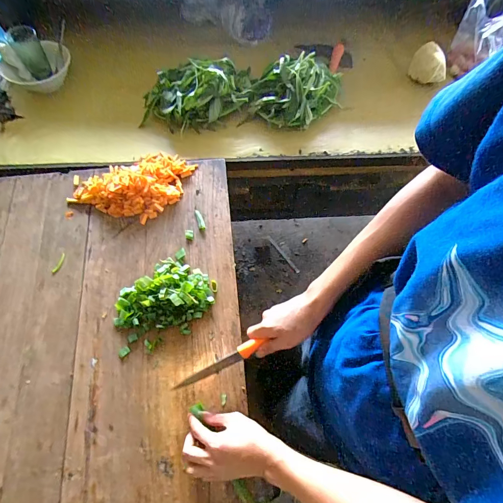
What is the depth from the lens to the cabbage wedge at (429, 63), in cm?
79.1
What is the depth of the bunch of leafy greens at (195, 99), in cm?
73.5
